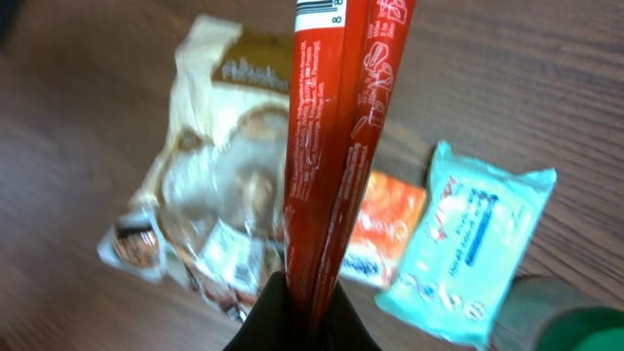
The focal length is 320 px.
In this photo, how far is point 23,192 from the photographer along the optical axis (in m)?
0.303

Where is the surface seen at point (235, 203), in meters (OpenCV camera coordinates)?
(-0.055, 0.022, 0.234)

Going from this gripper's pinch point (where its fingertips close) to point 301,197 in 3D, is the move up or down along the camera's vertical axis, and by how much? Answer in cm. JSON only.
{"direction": "up", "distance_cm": 2.9}

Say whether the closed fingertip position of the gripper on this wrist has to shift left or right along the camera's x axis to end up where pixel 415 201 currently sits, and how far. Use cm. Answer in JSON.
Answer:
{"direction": "right", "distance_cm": 7.2}

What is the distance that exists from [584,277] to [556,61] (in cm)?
15.2

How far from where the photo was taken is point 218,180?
9.80 inches

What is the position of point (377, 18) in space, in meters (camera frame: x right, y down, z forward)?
(0.016, -0.036, 0.073)

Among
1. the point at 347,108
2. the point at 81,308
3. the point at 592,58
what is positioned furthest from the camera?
the point at 81,308

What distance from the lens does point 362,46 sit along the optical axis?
0.241 ft

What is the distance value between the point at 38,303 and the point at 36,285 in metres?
0.017

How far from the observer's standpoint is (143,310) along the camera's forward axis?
0.274 metres

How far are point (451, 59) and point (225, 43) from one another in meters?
0.178

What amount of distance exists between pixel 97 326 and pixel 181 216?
0.143m

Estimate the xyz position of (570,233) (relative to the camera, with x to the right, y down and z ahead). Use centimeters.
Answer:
(18.2, 4.1, 21.7)

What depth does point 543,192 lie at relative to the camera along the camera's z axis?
203mm

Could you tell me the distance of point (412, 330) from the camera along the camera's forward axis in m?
0.233

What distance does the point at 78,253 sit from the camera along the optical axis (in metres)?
0.289

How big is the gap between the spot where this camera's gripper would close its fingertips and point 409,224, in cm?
13.6

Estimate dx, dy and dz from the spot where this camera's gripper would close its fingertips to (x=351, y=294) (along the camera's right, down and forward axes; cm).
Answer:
(3.3, 5.8, 14.7)

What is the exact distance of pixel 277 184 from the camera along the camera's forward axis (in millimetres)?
237

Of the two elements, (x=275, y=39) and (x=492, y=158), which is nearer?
(x=492, y=158)

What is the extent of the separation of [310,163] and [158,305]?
10.38 inches

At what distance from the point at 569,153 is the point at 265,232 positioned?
0.222 m

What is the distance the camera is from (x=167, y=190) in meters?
0.257

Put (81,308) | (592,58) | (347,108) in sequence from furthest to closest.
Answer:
1. (81,308)
2. (592,58)
3. (347,108)

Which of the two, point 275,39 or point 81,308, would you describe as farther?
point 81,308

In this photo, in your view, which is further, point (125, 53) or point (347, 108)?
point (125, 53)
